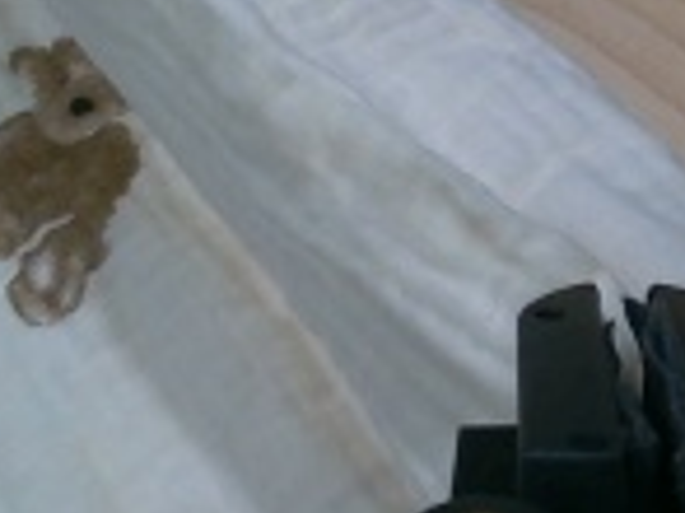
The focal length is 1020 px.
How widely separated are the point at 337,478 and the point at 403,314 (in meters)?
0.045

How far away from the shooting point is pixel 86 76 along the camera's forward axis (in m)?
0.248

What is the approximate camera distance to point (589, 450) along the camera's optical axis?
7.3cm

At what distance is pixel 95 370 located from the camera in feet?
0.660

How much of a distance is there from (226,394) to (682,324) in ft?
0.381

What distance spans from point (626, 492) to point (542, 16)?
0.584ft

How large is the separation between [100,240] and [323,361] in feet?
0.192

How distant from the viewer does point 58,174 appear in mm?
232

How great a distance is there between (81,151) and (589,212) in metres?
0.123

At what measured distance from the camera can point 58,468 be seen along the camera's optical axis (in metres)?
0.191

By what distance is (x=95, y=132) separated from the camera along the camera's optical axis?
0.237m

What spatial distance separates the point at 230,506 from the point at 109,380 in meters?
0.037

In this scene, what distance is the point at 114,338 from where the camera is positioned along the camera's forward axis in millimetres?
205

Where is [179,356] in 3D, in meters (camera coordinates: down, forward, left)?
(0.019, 0.199, 0.029)

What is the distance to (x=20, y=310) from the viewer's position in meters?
0.213

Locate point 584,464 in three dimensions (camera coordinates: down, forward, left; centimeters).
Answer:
(1.5, 7.1, -1.8)

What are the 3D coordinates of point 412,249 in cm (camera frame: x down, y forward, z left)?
(-0.1, 14.5, -1.0)

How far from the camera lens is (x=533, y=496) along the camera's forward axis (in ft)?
0.238
